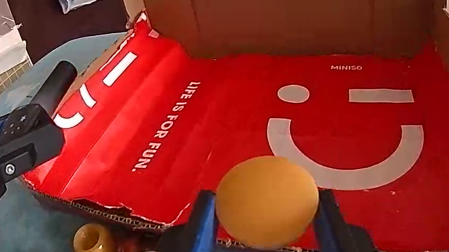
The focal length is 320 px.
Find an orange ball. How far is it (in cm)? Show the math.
Pixel: (268, 197)
Edge pixels: (243, 243), (287, 160)
Size in pixels = √((287 − 243)² + (243 − 160)²) = 94 px
True size ≈ 3.4 cm
Distance from the camera = focal length × true size ÷ size in pixels = 320 × 3.4 ÷ 94 = 11.6 cm
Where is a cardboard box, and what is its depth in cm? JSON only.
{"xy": [367, 2], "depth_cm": 31.9}
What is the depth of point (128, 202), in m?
0.236
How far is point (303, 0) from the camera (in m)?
0.334
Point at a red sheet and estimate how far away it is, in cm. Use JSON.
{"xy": [159, 123], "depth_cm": 31.5}
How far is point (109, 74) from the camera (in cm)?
32.8
